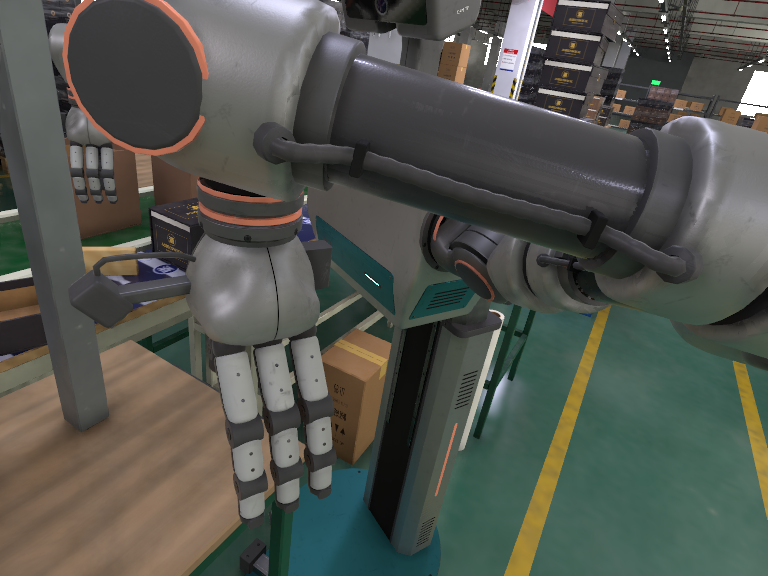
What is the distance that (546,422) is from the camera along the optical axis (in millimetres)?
2099

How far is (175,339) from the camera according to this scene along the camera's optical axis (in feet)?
6.21

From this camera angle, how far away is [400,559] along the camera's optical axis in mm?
1173

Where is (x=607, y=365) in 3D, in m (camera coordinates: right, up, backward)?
(1.254, -0.435, -2.603)

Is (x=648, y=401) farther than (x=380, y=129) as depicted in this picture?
Yes

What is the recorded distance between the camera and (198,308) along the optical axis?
265 millimetres

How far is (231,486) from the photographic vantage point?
580mm

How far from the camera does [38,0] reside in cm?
42.2

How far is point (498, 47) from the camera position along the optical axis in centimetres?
2528.0

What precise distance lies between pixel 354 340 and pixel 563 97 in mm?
1078

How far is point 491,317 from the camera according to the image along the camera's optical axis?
36.57 inches

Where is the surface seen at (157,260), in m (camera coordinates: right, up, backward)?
(-0.528, 0.064, -1.082)

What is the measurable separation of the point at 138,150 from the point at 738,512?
2.37 meters

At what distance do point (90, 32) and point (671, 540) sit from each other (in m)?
2.10

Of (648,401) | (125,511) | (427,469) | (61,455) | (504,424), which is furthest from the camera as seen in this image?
(648,401)

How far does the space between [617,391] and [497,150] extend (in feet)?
8.49

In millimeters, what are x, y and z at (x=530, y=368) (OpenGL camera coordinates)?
(779, -428, -2466)

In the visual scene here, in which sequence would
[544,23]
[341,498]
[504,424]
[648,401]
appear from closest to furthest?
[341,498]
[504,424]
[648,401]
[544,23]

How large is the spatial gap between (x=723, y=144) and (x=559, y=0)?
1505 mm

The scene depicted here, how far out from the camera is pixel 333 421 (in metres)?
1.69

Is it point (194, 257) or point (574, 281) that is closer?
point (194, 257)

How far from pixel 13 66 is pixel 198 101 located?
1.356ft
